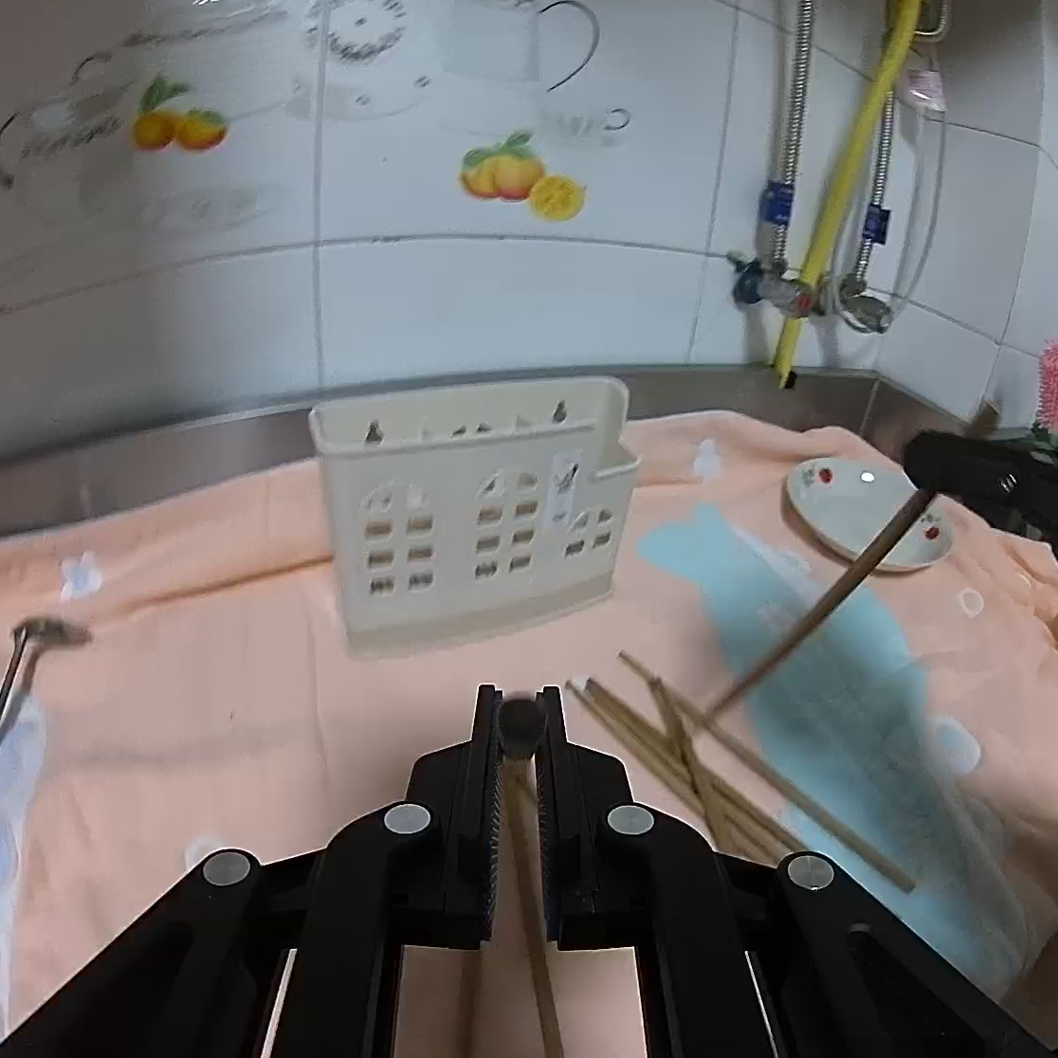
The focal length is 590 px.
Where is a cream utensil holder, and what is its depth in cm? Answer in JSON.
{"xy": [475, 522], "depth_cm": 32.1}
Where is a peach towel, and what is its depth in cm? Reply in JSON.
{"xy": [210, 646], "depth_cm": 33.7}
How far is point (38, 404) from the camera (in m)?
0.302
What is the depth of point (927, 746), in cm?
31.0
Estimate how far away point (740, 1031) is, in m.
0.039
